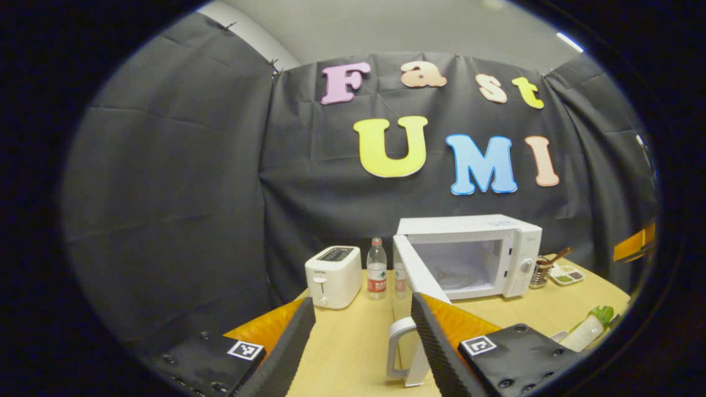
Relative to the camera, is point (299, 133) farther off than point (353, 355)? yes
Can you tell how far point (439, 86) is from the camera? 0.873 metres
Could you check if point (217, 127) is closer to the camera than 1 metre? yes
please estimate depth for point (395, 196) 0.878 metres
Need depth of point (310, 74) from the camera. 1.033 metres
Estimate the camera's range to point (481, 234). 0.448 metres
